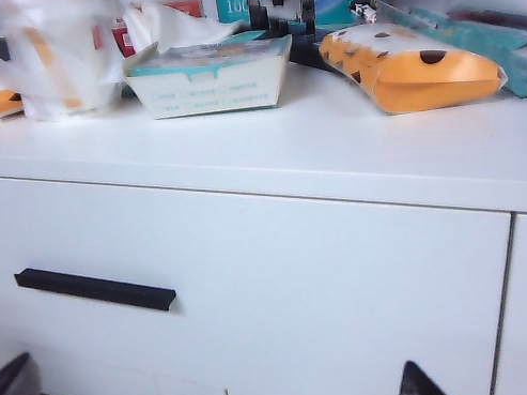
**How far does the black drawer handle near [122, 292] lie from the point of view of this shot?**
379 mm from the camera.

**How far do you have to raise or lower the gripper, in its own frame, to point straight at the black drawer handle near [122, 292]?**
It's 192 mm down in the gripper's frame.

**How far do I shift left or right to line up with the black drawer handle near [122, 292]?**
Should be 105 mm left.

